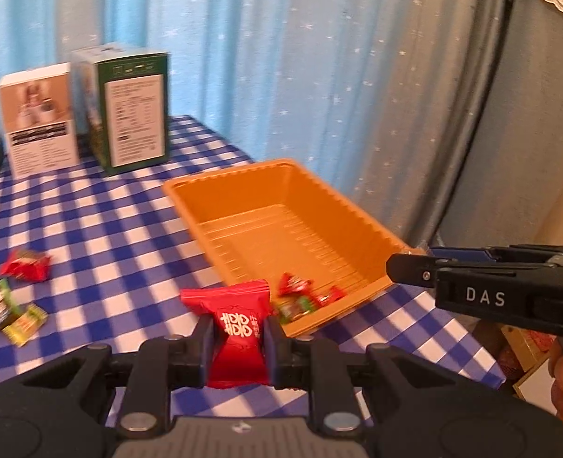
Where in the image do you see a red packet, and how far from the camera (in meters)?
(238, 334), 0.139 meters

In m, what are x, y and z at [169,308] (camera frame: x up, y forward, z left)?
(-0.085, 0.351, 0.118)

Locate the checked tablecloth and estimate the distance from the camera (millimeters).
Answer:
(101, 232), 426 millimeters

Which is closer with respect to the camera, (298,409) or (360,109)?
(298,409)

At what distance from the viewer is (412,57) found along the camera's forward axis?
1022 mm

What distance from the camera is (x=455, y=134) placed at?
113.3cm

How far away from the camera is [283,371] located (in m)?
0.096

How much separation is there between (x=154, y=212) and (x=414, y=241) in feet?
3.926

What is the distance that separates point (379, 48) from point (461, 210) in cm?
64.4

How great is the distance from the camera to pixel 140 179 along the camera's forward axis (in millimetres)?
546

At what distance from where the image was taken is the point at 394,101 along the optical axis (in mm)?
1111

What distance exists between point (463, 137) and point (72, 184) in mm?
1211

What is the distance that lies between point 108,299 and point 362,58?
0.966 metres

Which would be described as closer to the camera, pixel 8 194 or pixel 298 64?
pixel 8 194

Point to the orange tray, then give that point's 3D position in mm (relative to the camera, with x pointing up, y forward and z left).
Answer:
(299, 185), at (64, 515, -27)

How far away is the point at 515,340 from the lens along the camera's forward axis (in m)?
1.081

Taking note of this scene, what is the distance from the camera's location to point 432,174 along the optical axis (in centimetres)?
124.0

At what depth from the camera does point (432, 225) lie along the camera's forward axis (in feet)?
4.332

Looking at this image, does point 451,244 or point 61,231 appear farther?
point 451,244

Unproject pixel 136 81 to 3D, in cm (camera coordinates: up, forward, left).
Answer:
(23.6, 48.2, 22.3)
